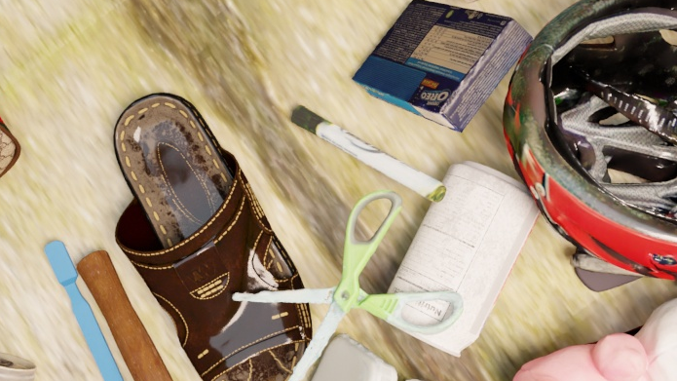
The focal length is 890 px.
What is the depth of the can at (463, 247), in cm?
68.7
